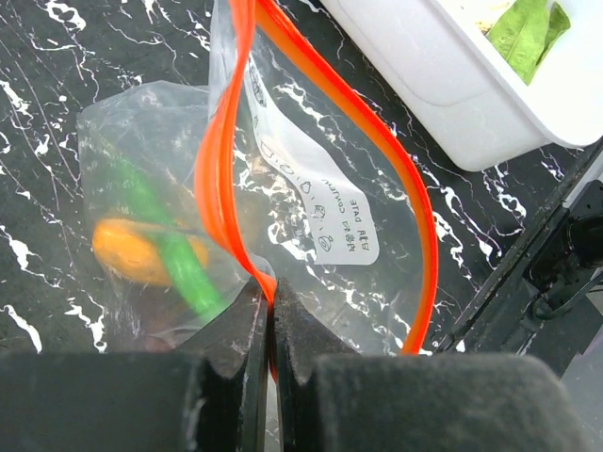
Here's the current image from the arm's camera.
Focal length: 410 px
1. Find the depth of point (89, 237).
approx. 14 inches
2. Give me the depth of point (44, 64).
approx. 15 inches
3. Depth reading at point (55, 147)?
approx. 14 inches
